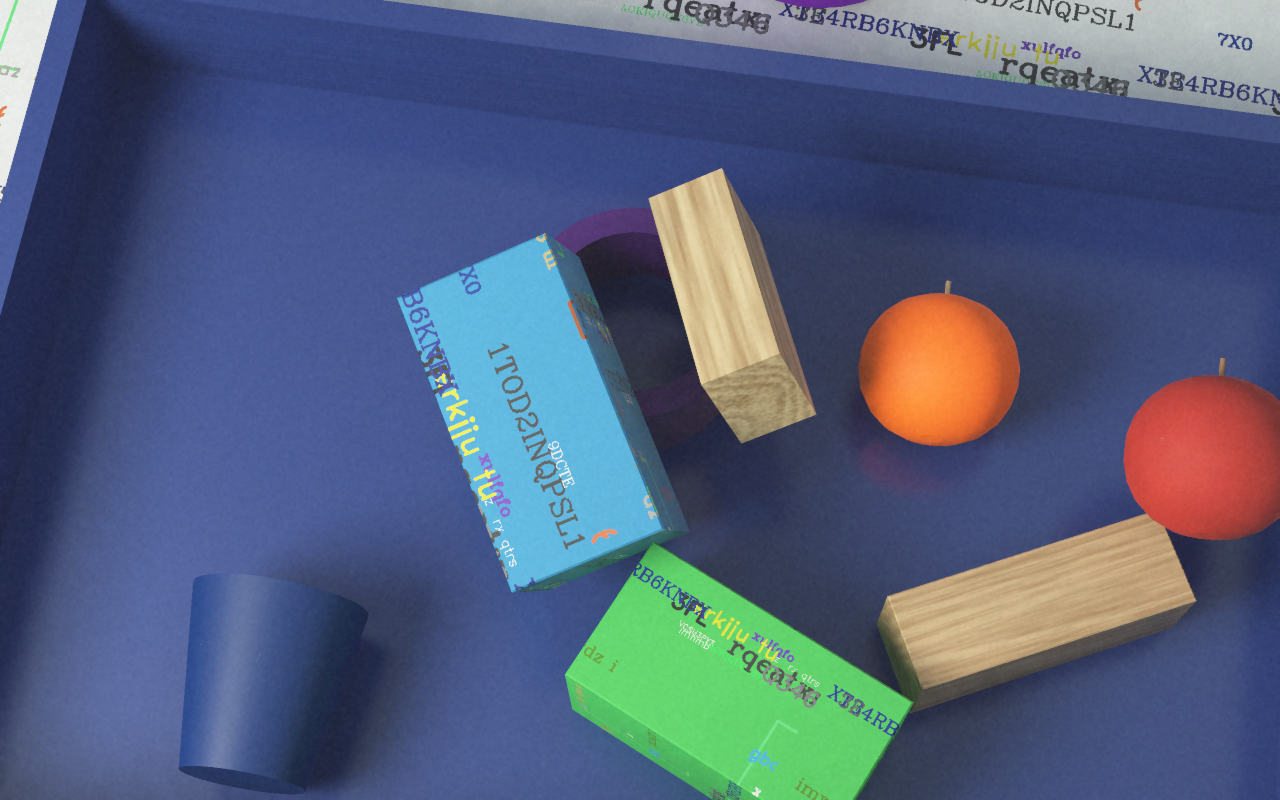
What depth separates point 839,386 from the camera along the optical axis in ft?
3.20

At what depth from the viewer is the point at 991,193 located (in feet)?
3.31

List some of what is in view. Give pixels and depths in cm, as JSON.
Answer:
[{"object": "block", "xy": [1034, 611], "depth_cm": 88.7}, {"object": "cup", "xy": [263, 679], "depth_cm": 86.3}]

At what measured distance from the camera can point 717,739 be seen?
0.85 m

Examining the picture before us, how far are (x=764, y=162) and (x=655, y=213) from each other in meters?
0.13

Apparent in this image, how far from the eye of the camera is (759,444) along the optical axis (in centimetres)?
96.7

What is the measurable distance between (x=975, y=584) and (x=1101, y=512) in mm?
96

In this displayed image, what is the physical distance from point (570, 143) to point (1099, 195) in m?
0.25

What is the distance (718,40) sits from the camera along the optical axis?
40.97 inches

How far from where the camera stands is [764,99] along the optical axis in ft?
3.18

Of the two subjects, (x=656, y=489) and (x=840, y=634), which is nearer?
(x=656, y=489)

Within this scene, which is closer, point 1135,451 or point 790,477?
point 1135,451

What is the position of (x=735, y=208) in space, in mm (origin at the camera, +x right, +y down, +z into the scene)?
(40, -81, 889)

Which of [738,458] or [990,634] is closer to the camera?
[990,634]

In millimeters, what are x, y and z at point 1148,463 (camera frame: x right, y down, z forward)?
(207, 26, 862)

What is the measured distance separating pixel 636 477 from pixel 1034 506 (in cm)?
21.4

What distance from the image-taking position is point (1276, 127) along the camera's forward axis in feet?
3.08

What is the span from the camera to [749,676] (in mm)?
857
